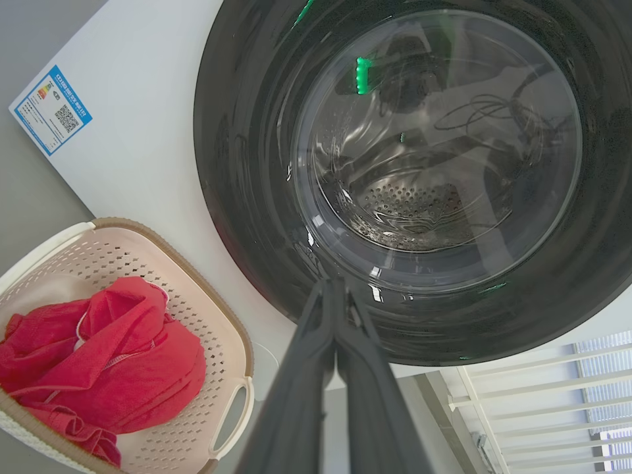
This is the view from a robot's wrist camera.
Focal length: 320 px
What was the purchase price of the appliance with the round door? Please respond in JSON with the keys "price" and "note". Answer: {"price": null, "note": "The purchase price cannot be determined from the photo."}
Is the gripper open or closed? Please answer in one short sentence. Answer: The gripper appears closed, as its fingertips meet.
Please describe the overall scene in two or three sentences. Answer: The view is tilted and shows the front of a white washing machine with a large, round, dark-rimmed door. Beside it is a light-coloured perforated basket holding red fabric, and a white railing or rack is visible in a corner. The dark fingers of a gripper extend into the view from the bottom edge.
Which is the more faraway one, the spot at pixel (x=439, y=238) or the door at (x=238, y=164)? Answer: The spot at pixel (x=439, y=238)
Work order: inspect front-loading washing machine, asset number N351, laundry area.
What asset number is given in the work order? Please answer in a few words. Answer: Asset number N351.
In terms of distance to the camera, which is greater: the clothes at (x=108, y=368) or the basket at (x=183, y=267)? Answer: The basket
